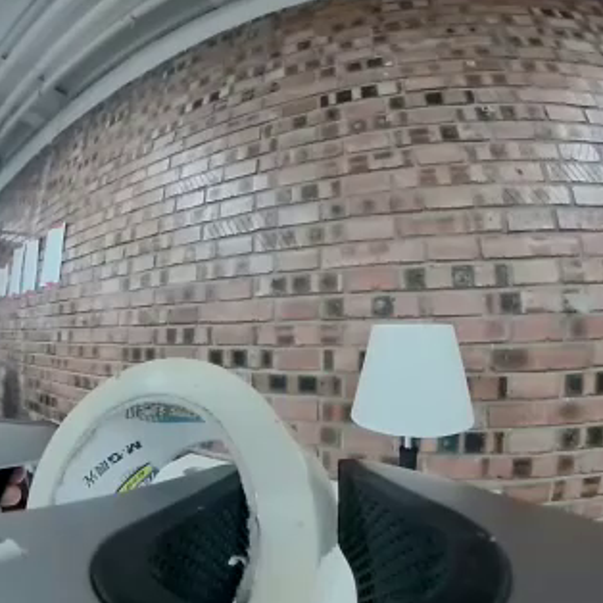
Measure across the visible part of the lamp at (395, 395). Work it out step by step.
Real span ~ 17.6 cm
Edges: (356, 395), (467, 395)
Span in the image = 467 - 356 = 111 px
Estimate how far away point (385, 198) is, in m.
0.63
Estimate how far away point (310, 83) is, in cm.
72.9
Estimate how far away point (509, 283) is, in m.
0.53
